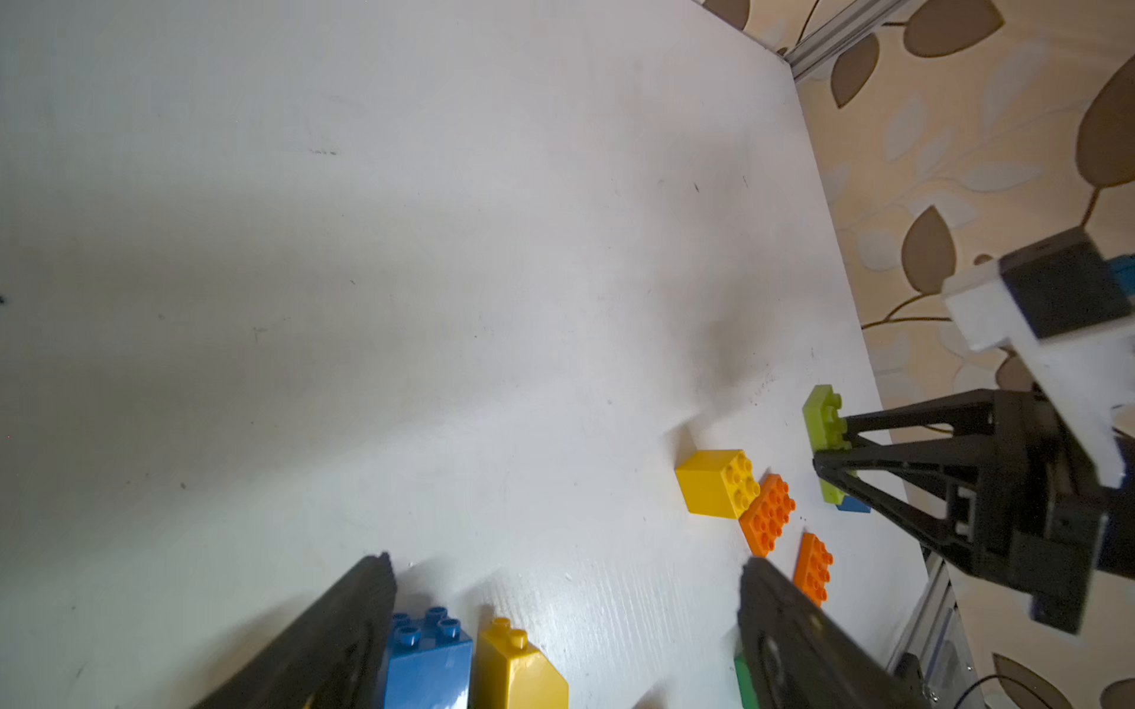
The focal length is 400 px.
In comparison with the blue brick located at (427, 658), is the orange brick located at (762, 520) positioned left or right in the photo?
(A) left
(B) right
B
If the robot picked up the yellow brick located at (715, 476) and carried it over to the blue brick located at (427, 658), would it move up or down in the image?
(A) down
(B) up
A
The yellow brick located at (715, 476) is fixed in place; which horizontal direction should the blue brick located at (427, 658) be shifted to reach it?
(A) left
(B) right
B
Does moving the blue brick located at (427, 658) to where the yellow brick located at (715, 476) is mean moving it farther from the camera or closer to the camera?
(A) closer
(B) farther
B
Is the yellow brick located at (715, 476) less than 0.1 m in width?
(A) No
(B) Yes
B
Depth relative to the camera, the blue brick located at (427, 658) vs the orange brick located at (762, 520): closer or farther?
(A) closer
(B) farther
A
